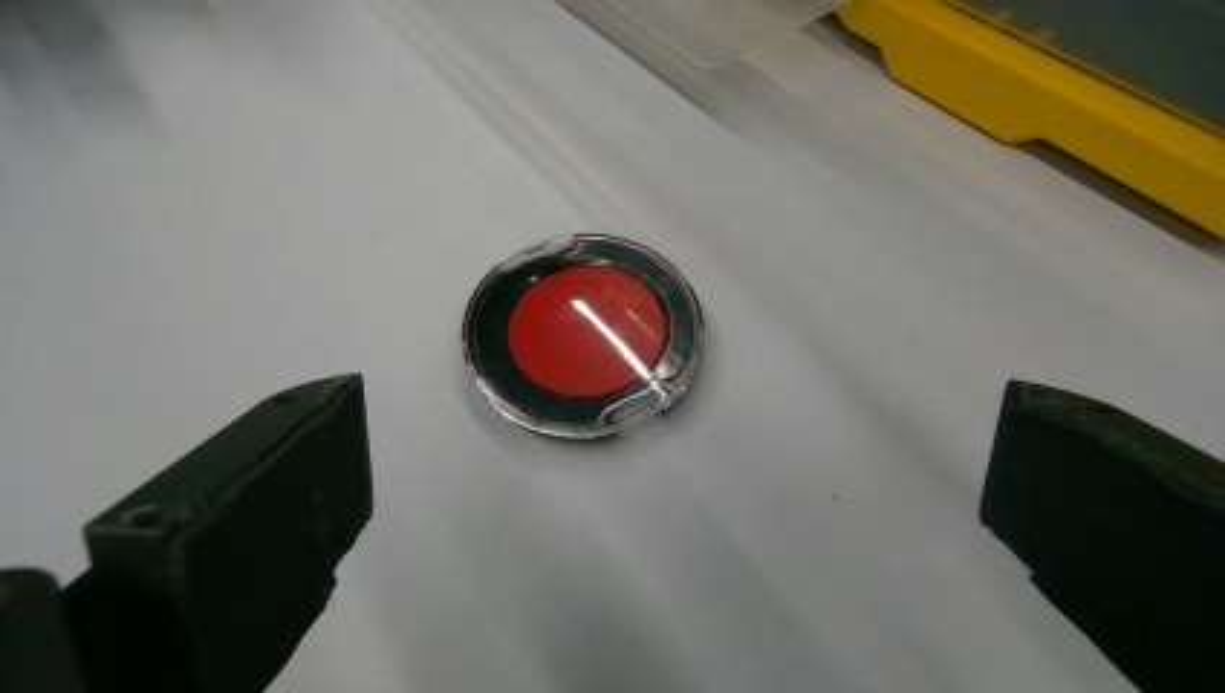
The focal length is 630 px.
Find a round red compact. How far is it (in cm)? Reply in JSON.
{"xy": [585, 339], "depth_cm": 16.0}
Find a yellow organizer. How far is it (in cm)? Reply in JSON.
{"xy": [992, 79], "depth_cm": 20.2}
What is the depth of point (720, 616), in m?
0.133
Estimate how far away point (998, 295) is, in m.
0.178
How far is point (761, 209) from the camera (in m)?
0.196
